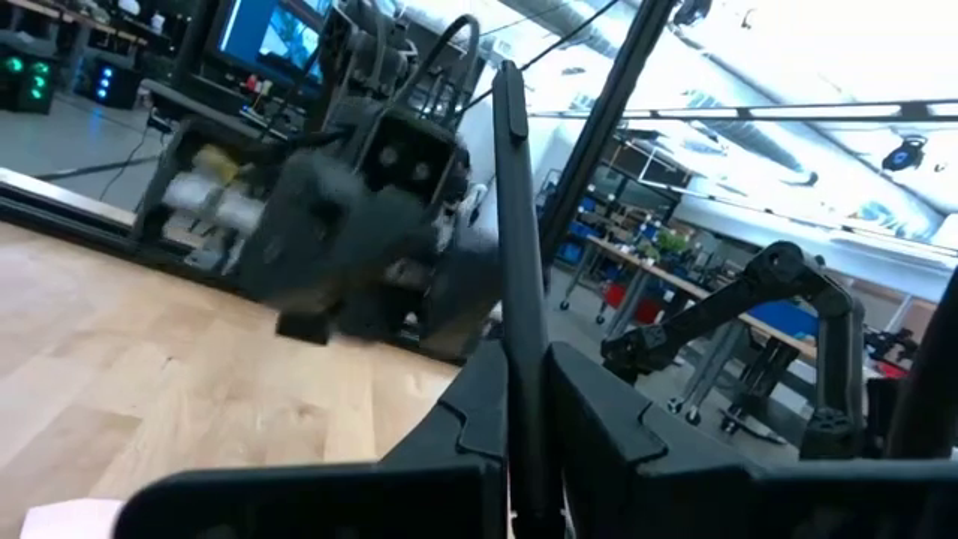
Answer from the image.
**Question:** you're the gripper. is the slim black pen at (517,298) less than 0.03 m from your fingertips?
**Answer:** Yes

